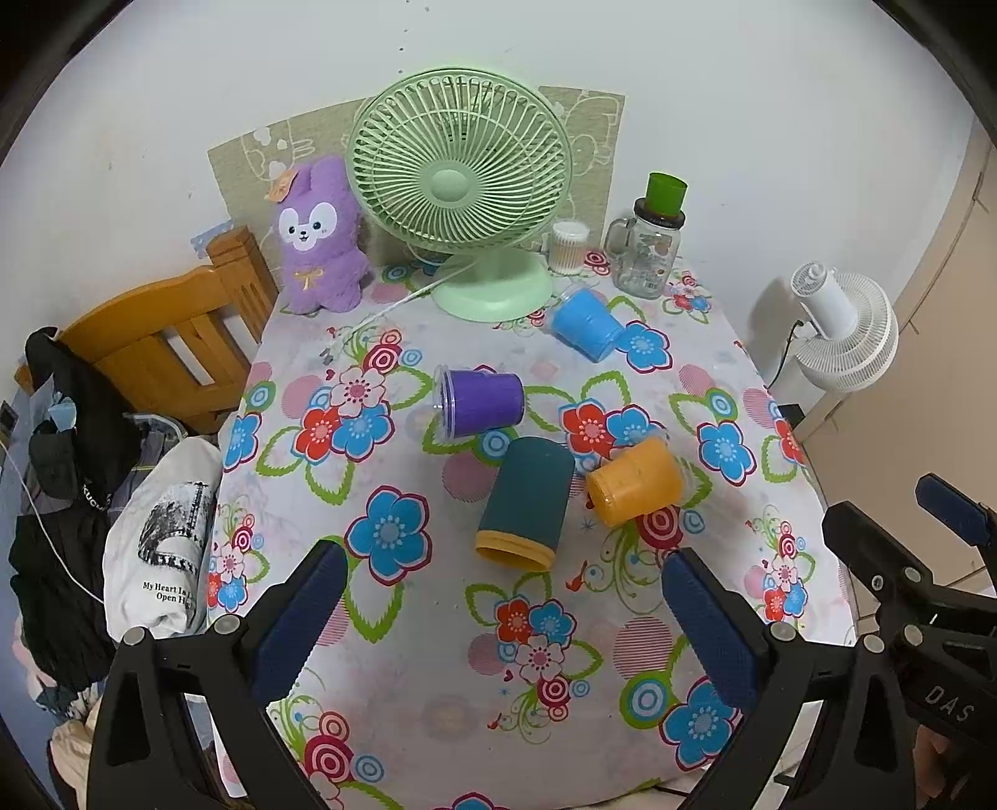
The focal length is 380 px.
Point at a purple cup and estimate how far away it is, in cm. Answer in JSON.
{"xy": [483, 402], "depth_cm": 35.1}
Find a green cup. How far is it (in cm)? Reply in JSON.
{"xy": [666, 195], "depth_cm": 38.7}
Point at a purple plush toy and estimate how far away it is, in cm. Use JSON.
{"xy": [321, 240], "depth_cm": 41.6}
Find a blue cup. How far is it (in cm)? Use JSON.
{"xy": [586, 324], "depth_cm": 41.8}
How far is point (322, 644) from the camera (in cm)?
28.2
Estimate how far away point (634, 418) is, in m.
0.409
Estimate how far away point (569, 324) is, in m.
0.427
